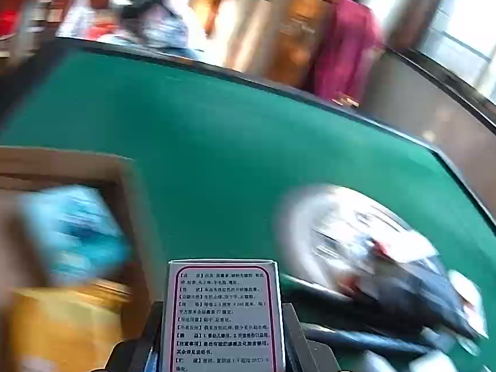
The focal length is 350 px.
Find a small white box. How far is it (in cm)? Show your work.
Location: (223, 346)
Edge pixels: (162, 335), (283, 335)
Apparent size = 283 − 162 = 121 px
Real size ≈ 3.3 cm
Distance from the camera = focal length × real size ÷ apparent size = 350 × 3.3 ÷ 121 = 9.5 cm
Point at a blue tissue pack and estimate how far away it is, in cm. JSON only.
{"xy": [79, 242], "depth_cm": 21.0}
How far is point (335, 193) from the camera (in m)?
0.412
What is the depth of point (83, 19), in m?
1.475
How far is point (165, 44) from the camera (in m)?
1.627
